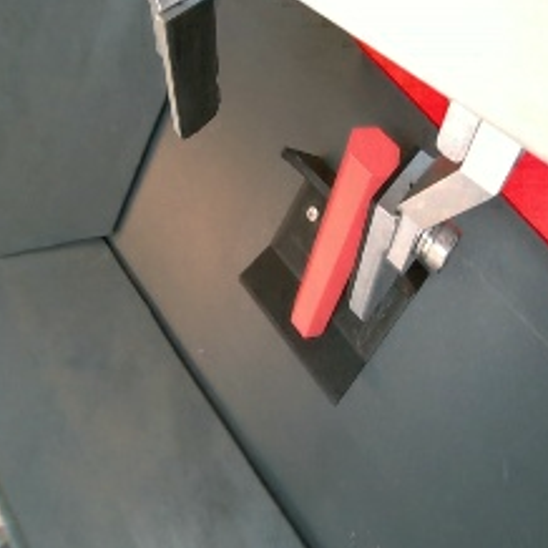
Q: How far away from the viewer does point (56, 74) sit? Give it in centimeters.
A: 38.8 cm
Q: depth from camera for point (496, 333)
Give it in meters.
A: 0.304 m
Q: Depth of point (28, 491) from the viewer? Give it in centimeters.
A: 37.8 cm
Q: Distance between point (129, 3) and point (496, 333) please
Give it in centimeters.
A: 39.2 cm
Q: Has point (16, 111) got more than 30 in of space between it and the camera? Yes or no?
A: no
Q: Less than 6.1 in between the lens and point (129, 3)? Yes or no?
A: no
